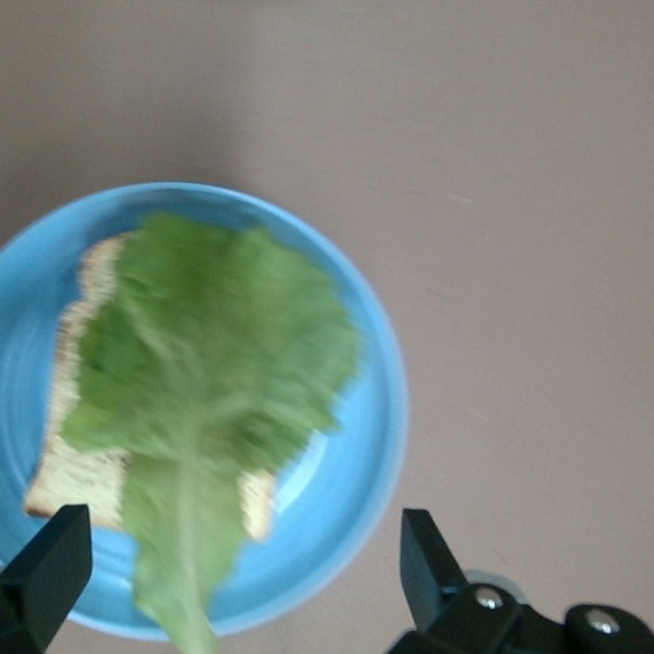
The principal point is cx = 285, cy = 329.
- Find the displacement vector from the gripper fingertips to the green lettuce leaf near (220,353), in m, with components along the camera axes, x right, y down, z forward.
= (-0.015, -0.050, 0.045)
